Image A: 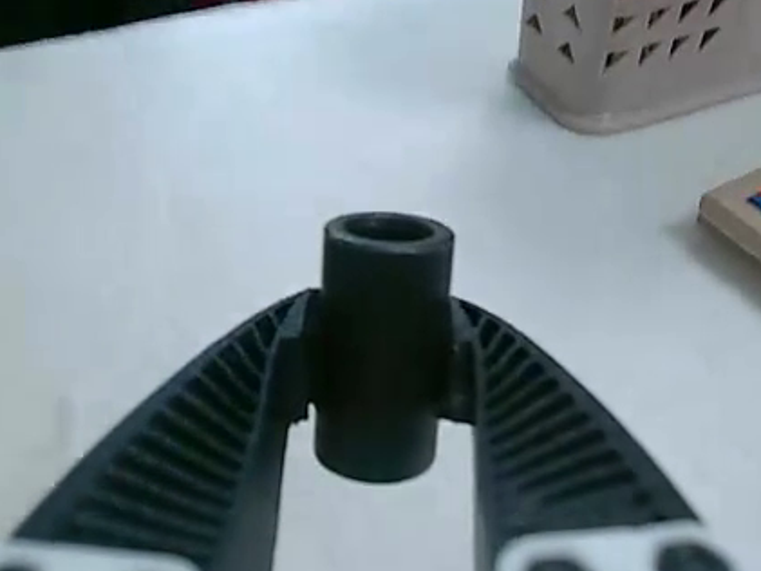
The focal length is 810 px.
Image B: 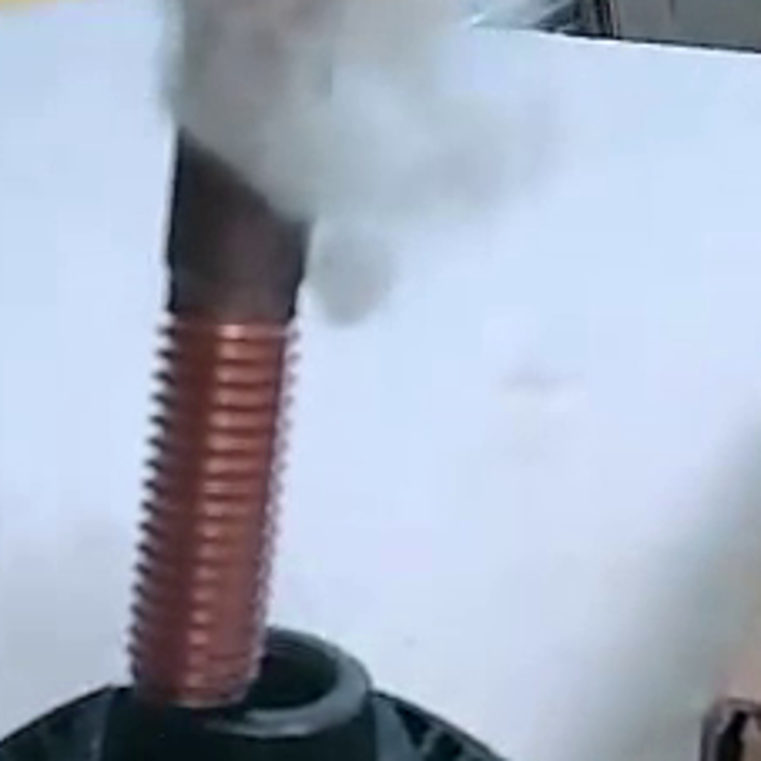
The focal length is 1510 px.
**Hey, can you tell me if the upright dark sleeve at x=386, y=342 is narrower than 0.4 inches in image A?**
no

